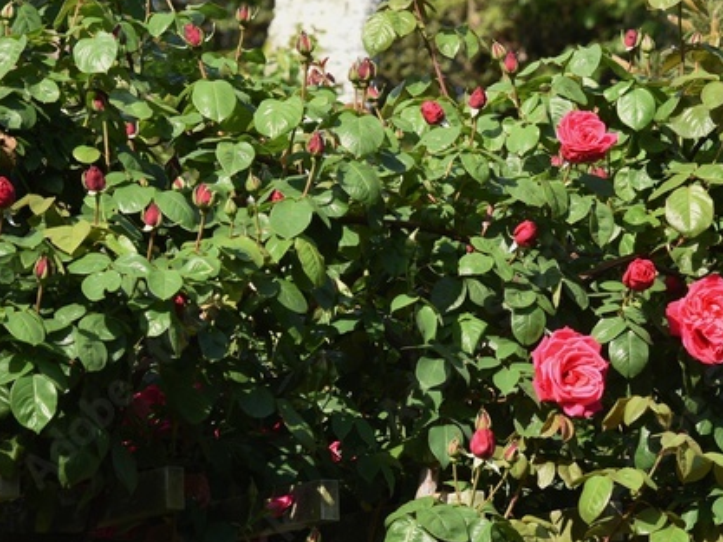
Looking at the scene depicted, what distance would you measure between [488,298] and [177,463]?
534 mm

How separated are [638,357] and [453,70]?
1624cm

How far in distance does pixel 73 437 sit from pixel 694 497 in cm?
124

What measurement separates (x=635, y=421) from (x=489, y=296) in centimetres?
32

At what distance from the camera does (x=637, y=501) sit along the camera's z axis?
5955mm

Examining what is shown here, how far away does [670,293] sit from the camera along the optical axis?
240 inches

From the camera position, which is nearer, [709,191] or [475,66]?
[709,191]

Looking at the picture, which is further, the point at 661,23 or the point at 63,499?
the point at 661,23

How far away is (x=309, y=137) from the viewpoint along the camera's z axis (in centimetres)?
581

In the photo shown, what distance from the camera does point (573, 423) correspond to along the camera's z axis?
5819mm

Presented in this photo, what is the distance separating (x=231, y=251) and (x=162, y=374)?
0.20m

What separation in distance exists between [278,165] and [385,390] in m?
0.52

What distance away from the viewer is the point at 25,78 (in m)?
5.61

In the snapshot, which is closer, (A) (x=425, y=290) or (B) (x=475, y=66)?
(A) (x=425, y=290)

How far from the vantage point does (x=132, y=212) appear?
17.9 feet

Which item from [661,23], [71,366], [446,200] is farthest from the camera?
[661,23]

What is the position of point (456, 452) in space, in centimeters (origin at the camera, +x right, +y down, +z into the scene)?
(14, 27, 590)

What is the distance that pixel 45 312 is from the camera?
5.12 metres

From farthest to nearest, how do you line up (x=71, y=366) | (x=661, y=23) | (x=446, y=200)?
(x=661, y=23) > (x=446, y=200) > (x=71, y=366)

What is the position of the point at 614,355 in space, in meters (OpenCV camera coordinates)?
(0.36, 0.12, 5.65)

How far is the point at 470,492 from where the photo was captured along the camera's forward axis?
5895mm

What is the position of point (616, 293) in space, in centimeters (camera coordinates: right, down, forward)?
(38, 3, 587)

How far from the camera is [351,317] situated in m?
6.05
